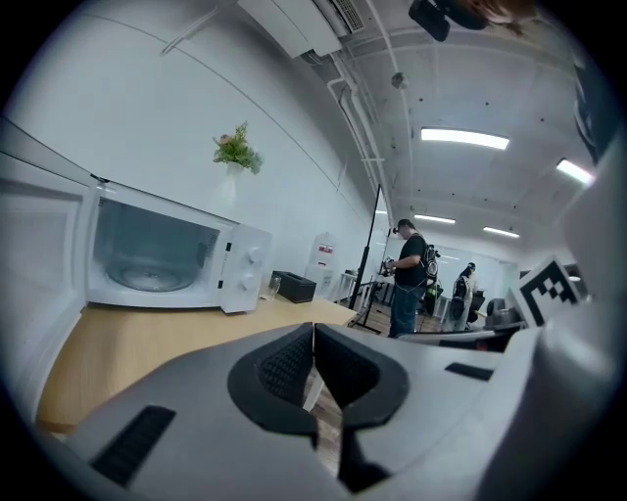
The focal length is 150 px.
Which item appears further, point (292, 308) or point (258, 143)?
point (258, 143)

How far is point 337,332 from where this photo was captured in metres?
0.090

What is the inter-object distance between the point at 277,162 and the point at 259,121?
435 millimetres

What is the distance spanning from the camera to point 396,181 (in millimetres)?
3921

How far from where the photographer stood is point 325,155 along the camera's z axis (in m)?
1.968

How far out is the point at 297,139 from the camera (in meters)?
1.474

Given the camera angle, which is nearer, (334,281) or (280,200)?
(280,200)

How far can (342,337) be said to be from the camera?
0.273ft

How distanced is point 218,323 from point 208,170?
1.064 metres

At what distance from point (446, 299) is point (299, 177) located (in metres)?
5.390

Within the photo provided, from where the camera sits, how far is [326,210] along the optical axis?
7.427 feet

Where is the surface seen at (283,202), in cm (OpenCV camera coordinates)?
(-30.7, -52.3, 152.6)

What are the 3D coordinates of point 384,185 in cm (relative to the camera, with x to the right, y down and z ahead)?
(154.7, -140.6, 284.2)

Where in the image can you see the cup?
(275, 284)

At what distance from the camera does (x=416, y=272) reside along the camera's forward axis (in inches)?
57.05

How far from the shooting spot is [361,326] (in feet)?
7.219

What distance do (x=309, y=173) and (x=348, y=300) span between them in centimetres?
325.0

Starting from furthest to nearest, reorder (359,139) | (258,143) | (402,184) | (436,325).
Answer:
1. (402,184)
2. (436,325)
3. (359,139)
4. (258,143)
